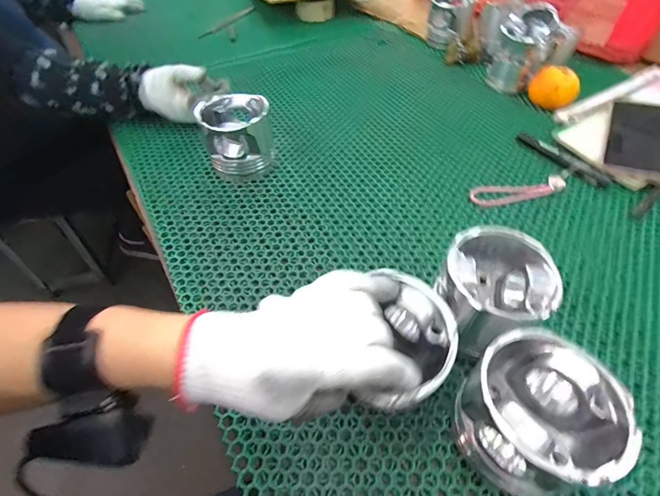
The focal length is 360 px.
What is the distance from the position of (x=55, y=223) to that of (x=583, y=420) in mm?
1108

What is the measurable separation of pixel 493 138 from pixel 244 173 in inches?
15.56

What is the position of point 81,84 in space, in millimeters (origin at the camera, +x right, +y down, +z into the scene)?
(-386, -253, 558)

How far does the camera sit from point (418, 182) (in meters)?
0.511

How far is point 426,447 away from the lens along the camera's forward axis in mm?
295

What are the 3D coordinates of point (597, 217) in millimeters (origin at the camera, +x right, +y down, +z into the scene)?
(340, -38, 456)

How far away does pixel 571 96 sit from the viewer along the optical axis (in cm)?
60.5

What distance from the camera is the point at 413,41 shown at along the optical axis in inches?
31.91

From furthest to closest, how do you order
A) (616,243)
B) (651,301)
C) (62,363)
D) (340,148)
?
(340,148) > (616,243) > (651,301) > (62,363)

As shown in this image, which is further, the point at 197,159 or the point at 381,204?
the point at 197,159

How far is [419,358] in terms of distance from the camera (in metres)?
0.296

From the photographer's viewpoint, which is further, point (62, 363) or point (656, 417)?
point (656, 417)

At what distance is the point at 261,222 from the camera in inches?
18.25

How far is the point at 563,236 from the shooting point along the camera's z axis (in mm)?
441

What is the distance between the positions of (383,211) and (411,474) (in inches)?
11.60

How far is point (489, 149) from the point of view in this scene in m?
0.558

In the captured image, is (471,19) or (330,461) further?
(471,19)

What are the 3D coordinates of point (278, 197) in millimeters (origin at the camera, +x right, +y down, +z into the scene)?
(-71, -69, 490)

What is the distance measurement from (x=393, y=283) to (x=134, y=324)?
0.603 ft

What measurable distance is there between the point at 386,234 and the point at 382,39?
1.948ft

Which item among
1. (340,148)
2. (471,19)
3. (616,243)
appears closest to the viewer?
(616,243)

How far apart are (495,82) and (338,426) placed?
0.670 meters

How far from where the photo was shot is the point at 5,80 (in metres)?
0.494
